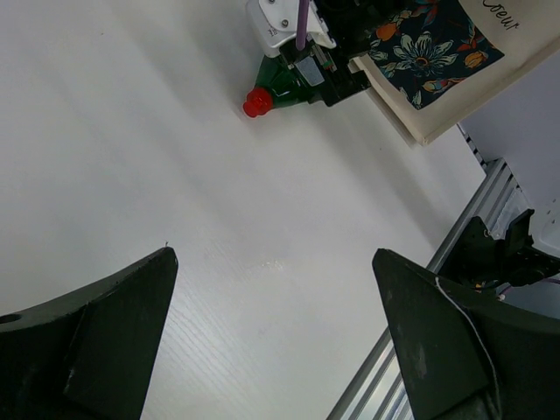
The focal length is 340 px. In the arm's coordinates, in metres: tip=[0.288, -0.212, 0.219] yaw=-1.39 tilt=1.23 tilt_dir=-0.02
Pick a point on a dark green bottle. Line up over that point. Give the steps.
Dark green bottle: pixel (281, 87)
Going straight down, the gripper lands at: (165, 291)
Error right in the picture ≈ 0.094 m
Error up in the picture ≈ 0.235 m
Picture right, in the arm's axes = (cos(yaw), sin(yaw)) = (cos(-1.39), sin(-1.39)) = (0.180, -0.984)
Picture up, in the arm's axes = (-sin(yaw), cos(yaw)) = (0.984, 0.180)
Move = error right * picture right + error up * picture up = 0.094 * (0.180, -0.984) + 0.235 * (0.984, 0.180) = (0.248, -0.050) m
New position = tip + move = (0.288, -0.212) + (0.248, -0.050) = (0.536, -0.262) m
Distance to move = sqrt(0.248^2 + (-0.050)^2) = 0.253 m
Lined up to begin with (within 0.02 m)? 0.253 >= 0.02, so no
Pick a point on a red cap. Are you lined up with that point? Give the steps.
Red cap: pixel (257, 104)
Going straight down, the gripper lands at: (165, 291)
Error right in the picture ≈ 0.068 m
Error up in the picture ≈ 0.207 m
Picture right, in the arm's axes = (cos(yaw), sin(yaw)) = (cos(-1.39), sin(-1.39)) = (0.180, -0.984)
Picture up, in the arm's axes = (-sin(yaw), cos(yaw)) = (0.984, 0.180)
Move = error right * picture right + error up * picture up = 0.068 * (0.180, -0.984) + 0.207 * (0.984, 0.180) = (0.216, -0.030) m
New position = tip + move = (0.288, -0.212) + (0.216, -0.030) = (0.504, -0.242) m
Distance to move = sqrt(0.216^2 + (-0.030)^2) = 0.218 m
Lined up (within 0.02 m)? 0.218 >= 0.02, so no
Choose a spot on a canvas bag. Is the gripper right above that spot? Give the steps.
Canvas bag: pixel (510, 35)
Going straight down, the gripper lands at: (165, 291)
Error right in the picture ≈ 0.320 m
Error up in the picture ≈ 0.302 m
Picture right, in the arm's axes = (cos(yaw), sin(yaw)) = (cos(-1.39), sin(-1.39)) = (0.180, -0.984)
Picture up, in the arm's axes = (-sin(yaw), cos(yaw)) = (0.984, 0.180)
Move = error right * picture right + error up * picture up = 0.320 * (0.180, -0.984) + 0.302 * (0.984, 0.180) = (0.355, -0.261) m
New position = tip + move = (0.288, -0.212) + (0.355, -0.261) = (0.643, -0.473) m
Distance to move = sqrt(0.355^2 + (-0.261)^2) = 0.441 m
Lined up (within 0.02 m)? 0.441 >= 0.02, so no
